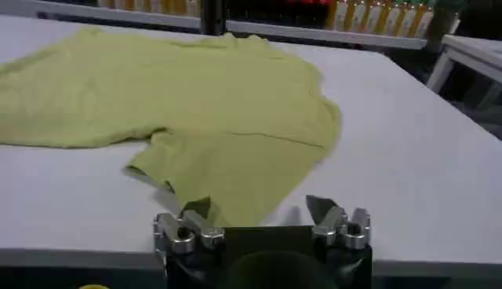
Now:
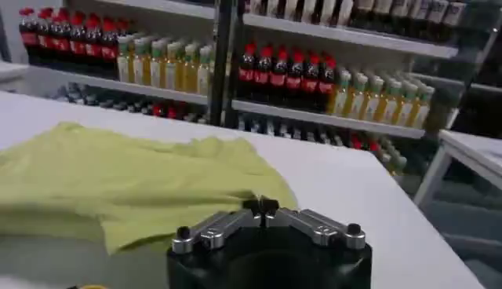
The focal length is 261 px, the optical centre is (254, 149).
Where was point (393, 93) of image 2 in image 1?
[396, 0]
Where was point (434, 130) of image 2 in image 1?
[435, 39]
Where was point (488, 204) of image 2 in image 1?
[476, 118]
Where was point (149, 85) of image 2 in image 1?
[132, 10]
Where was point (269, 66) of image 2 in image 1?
out of view
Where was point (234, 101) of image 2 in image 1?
[228, 22]
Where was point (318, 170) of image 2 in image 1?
[333, 68]
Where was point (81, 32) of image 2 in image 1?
out of view
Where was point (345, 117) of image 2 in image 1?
[345, 31]
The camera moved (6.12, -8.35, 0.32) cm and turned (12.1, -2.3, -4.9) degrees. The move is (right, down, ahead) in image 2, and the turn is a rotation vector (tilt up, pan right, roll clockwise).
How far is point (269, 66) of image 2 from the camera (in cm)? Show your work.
In image 1: out of view, so can't triangulate
Depth by eye ≈ 112.7 cm
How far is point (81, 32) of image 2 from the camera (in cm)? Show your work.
In image 1: out of view, so can't triangulate
Depth by eye ≈ 111.4 cm
